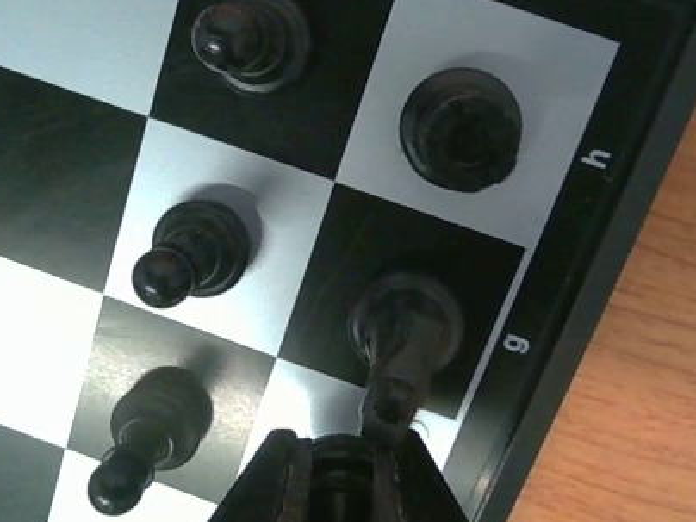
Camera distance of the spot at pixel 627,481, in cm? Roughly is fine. Roughly 13 centimetres from the viewpoint.
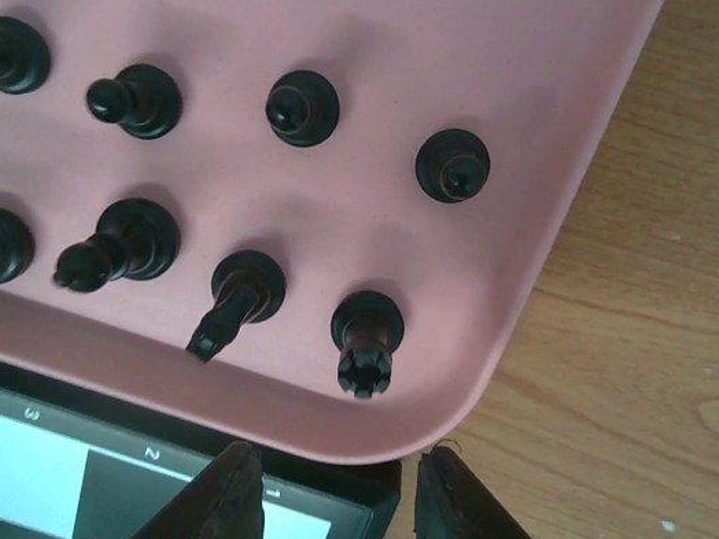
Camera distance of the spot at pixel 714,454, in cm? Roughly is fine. Roughly 14 centimetres from the viewpoint.
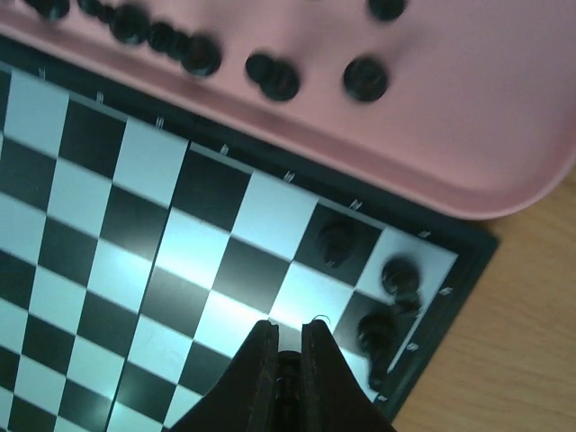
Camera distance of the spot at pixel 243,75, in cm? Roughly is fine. Roughly 16 centimetres from the viewpoint.
